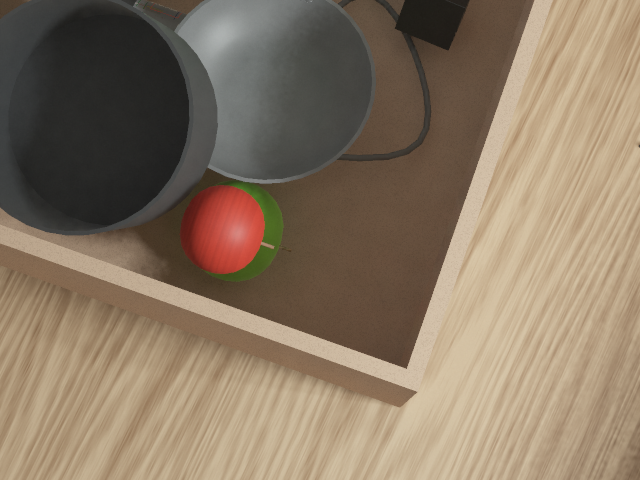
### Along the viewing direction, how far away is the bowl located at 282,84? Roughly is fine. Say it as you would aloud.
one hundred twenty-one centimetres

### How far back from the lens is pixel 532,158? Roughly is fine. Say it as you would aloud.
one hundred twenty-six centimetres

### Could you estimate how far pixel 378,265 is from the camera? Roughly is fine. Say it as you would aloud.
one hundred twenty-four centimetres

### So how far away from us is pixel 247,227 in this picture? Roughly is fine. Say it as you would aloud.
one hundred eleven centimetres

